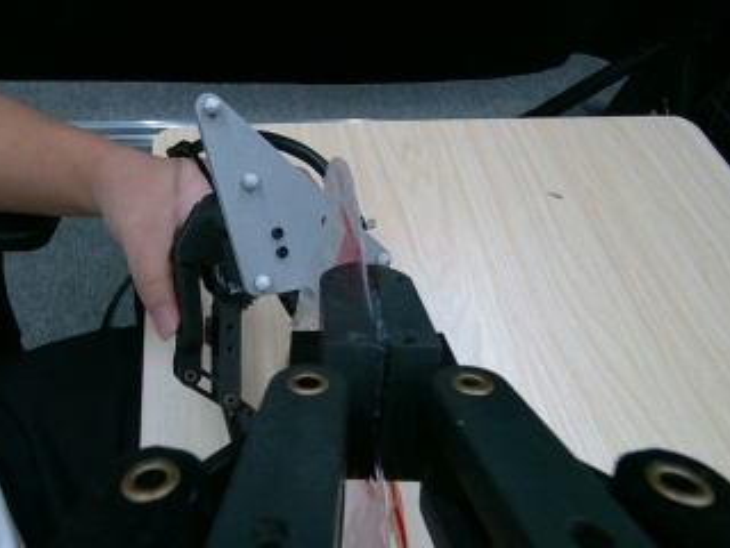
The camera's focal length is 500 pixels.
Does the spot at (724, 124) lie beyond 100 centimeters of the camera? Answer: Yep.
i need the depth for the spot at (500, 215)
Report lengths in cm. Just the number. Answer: 47.0
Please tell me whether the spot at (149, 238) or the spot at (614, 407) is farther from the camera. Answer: spot at (614, 407)
